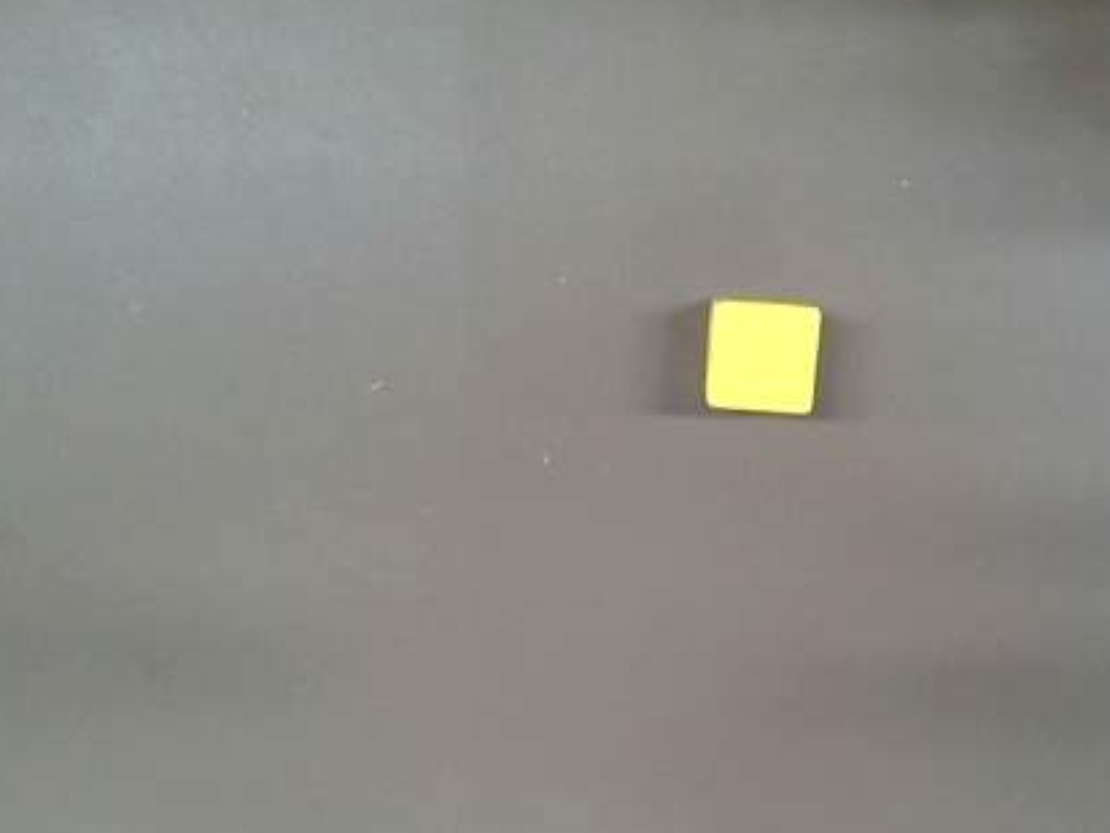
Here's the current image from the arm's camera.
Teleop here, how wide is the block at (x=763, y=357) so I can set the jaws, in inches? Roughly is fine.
2
